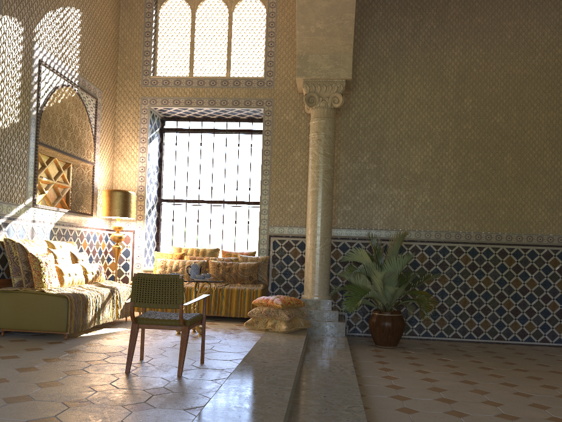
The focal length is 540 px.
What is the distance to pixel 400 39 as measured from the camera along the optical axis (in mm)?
12965

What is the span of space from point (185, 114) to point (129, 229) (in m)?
3.27

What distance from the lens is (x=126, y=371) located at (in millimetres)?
6351

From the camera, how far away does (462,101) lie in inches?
501

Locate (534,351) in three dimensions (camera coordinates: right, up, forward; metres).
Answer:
(5.40, -2.99, 11.29)

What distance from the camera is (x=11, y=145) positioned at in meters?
9.04

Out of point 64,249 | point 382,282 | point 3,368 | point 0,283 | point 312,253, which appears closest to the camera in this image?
point 3,368

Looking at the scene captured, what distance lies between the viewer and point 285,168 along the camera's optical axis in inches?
510

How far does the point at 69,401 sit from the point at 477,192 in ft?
33.4

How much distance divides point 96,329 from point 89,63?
5.91 m

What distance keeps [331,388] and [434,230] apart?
6.72 m

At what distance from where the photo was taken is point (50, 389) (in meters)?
5.47

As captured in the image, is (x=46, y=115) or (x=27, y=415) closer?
(x=27, y=415)

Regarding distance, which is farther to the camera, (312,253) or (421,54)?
(421,54)

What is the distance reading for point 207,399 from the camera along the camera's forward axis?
5.31 meters

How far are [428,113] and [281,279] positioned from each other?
17.0 feet

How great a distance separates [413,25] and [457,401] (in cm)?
911

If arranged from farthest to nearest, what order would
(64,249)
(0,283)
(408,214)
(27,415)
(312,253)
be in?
(408,214) → (312,253) → (64,249) → (0,283) → (27,415)

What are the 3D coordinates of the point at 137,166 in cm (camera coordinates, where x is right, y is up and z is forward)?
(-353, 109, 1326)

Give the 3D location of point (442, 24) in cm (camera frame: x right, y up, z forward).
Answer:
(376, 433, 1290)

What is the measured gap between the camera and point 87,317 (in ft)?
29.3

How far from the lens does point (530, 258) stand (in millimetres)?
12286

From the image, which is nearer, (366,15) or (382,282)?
(382,282)
